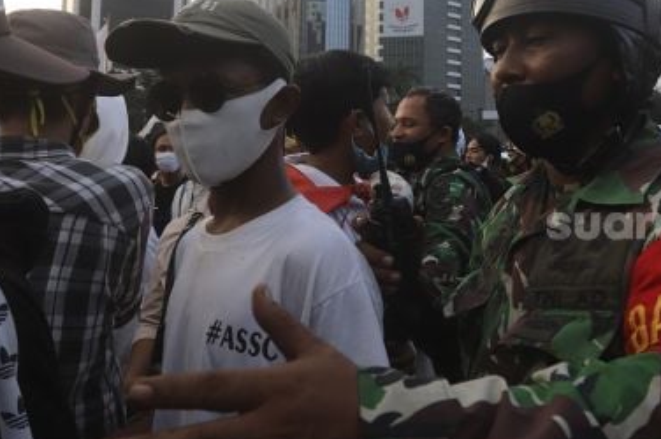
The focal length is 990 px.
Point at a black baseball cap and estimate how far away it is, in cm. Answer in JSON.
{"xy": [201, 34], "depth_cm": 134.7}
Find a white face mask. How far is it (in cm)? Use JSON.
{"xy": [224, 137], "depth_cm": 138.1}
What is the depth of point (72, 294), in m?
1.303
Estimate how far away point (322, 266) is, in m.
1.237
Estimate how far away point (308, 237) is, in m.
1.262
